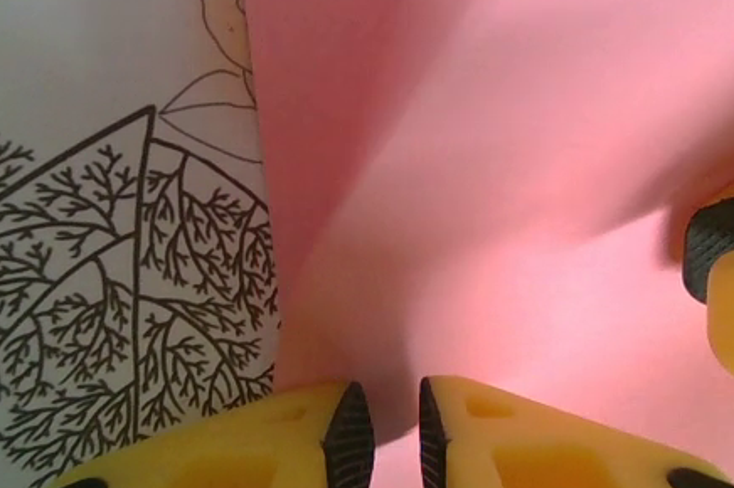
Prompt: Quick sanity check: is the folded paper at (536,63) closer than 2.9 centimetres to the end effector tips? Yes or no?
Response: no

